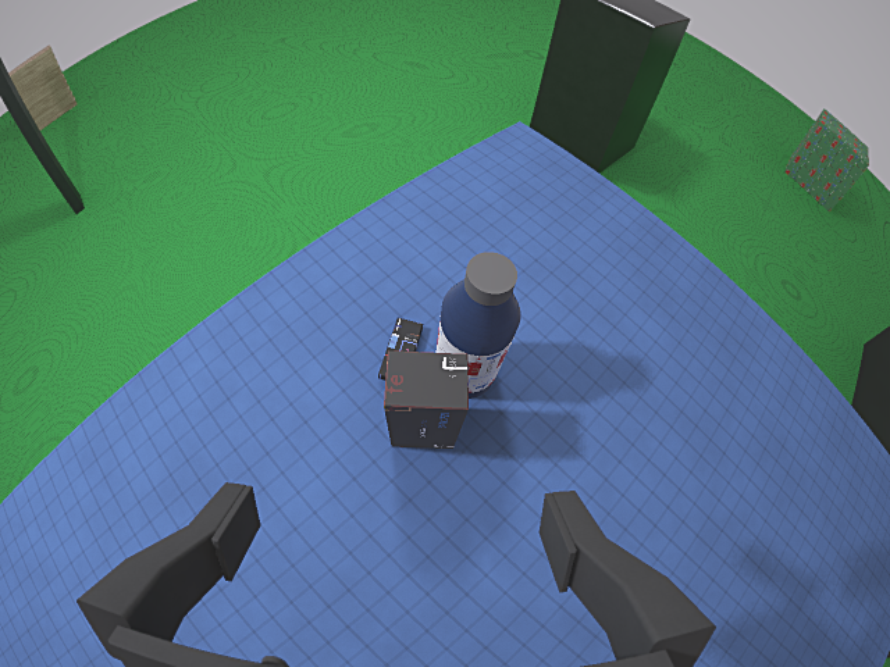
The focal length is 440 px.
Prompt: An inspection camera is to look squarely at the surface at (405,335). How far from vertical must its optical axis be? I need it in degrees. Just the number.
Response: 0

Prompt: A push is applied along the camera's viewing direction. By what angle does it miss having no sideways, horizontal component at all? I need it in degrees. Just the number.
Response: 28

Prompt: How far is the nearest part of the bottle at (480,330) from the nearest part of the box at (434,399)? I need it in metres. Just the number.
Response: 0.01

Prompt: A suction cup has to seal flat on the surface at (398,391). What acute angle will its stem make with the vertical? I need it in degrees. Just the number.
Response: 0

